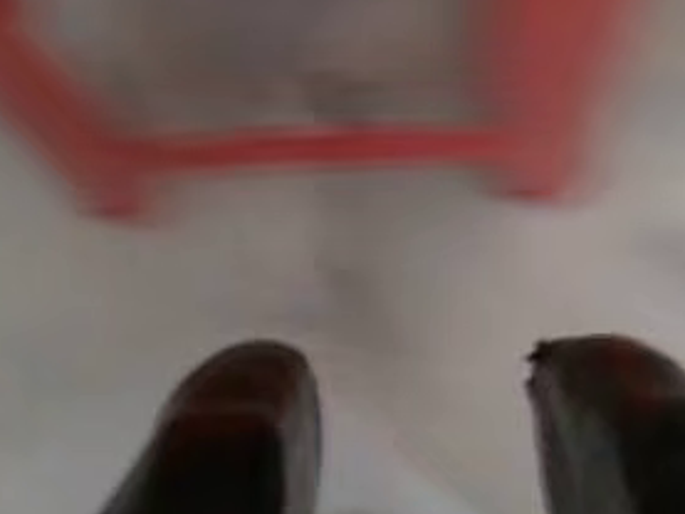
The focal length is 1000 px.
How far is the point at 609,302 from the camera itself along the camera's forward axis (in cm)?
62.6

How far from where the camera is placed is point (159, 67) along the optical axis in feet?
2.439

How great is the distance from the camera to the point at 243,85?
73.5 centimetres

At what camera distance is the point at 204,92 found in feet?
2.418

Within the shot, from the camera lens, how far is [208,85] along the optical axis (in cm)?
73.8
